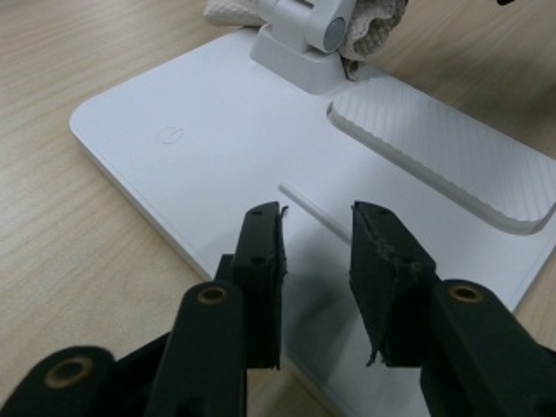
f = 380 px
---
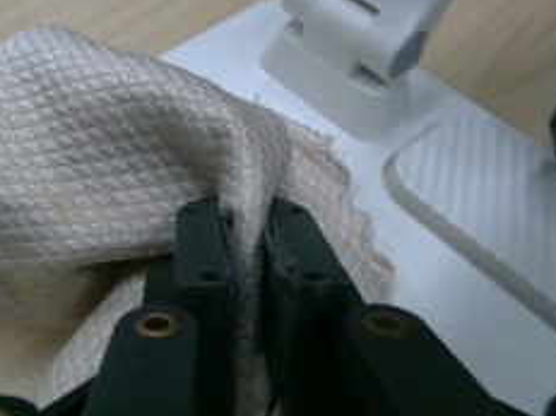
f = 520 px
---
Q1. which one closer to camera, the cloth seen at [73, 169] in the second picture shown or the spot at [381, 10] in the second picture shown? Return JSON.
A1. {"value": "cloth seen at [73, 169] in the second picture shown"}

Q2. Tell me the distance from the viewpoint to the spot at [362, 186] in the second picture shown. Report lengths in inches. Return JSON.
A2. {"value_in": 5.6}

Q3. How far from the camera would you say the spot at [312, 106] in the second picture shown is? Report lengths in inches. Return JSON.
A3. {"value_in": 6.2}

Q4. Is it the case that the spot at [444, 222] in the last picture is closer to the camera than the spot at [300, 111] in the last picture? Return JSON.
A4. {"value": true}

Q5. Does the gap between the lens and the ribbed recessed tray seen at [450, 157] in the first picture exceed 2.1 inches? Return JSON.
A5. {"value": true}

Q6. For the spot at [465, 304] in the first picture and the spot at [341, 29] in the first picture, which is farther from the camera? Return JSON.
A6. {"value": "spot at [341, 29] in the first picture"}

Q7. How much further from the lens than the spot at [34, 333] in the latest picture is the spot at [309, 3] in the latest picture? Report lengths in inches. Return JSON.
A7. {"value_in": 0.9}

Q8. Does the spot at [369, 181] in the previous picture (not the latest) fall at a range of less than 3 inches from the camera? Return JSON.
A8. {"value": false}

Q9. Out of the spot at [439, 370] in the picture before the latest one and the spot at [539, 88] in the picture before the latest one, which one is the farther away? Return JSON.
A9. {"value": "spot at [539, 88] in the picture before the latest one"}

